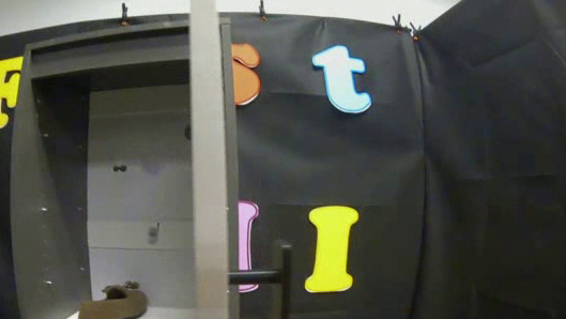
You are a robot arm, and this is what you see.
> Can you estimate how far the surface at x=165, y=52 is from the brown shoe at x=110, y=310?
Looks like 53.6 cm.
> How much is the distance from the surface at x=456, y=81 to the surface at x=55, y=45?
Estimated: 108.5 cm.
> Compute the depth of the brown shoe at x=110, y=310 in camera coordinates.
It's about 51.1 cm away.
> Report the point-to-point distance between the surface at x=426, y=92 and the surface at x=146, y=113.
Around 89.7 cm, point to point.
> How much is the distance from the surface at x=264, y=117 to the surface at x=314, y=82?
Around 20.5 cm.
